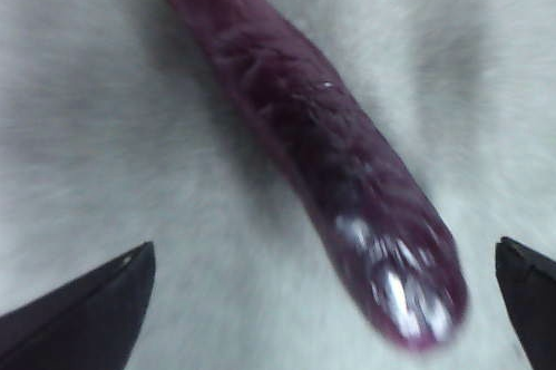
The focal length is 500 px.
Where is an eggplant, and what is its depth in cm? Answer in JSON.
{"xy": [308, 137], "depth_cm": 16.4}
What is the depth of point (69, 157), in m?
0.177
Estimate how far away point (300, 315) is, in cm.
19.7
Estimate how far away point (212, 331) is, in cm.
18.8
